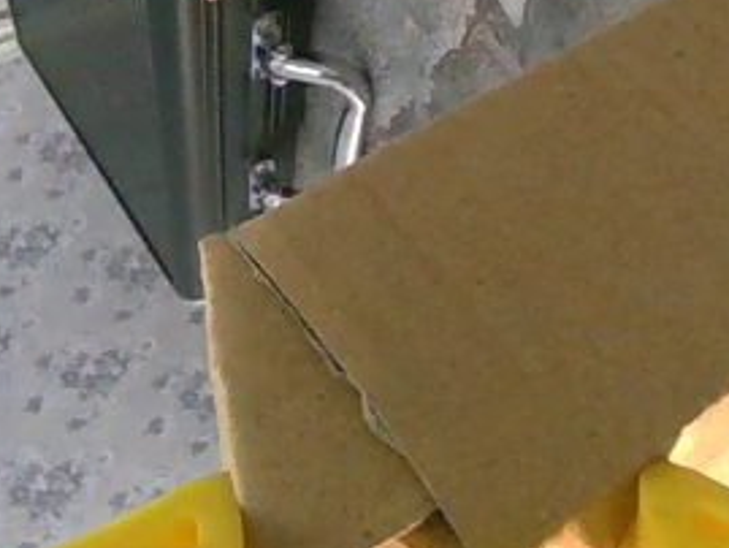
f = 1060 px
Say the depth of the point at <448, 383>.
Along the camera's viewing axis, the point at <448, 383> is 3.5 inches out.
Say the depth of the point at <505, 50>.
Along the camera's viewing axis, the point at <505, 50> is 11.9 inches out.
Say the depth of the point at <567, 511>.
Along the camera's viewing axis, the point at <567, 511> is 3.3 inches out.
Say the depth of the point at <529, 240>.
Along the camera's viewing axis, the point at <529, 240> is 3.7 inches out.
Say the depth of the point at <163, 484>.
Along the camera's viewing axis, the point at <163, 484> is 30.7 inches out.
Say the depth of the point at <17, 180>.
Along the camera's viewing axis, the point at <17, 180> is 33.6 inches out.
